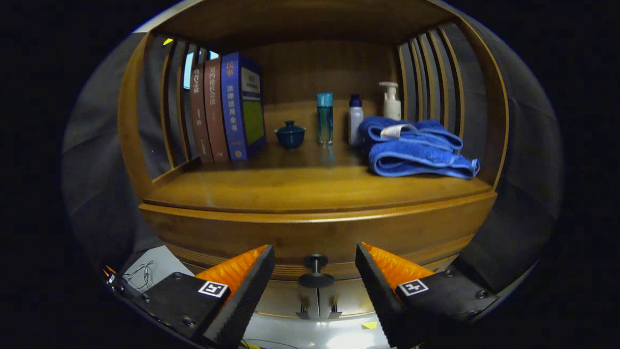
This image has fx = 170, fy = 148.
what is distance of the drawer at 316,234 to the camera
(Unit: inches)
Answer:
The drawer at 316,234 sits about 6.0 inches away.
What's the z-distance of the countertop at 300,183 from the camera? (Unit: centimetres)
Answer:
About 21.2 centimetres from the camera.
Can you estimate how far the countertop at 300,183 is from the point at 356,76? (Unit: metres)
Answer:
approx 0.406 metres
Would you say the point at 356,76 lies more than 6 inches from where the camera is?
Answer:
Yes.
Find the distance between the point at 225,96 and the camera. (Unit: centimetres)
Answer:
About 28.2 centimetres from the camera.
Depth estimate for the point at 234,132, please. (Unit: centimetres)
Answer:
It's about 31.7 centimetres away.
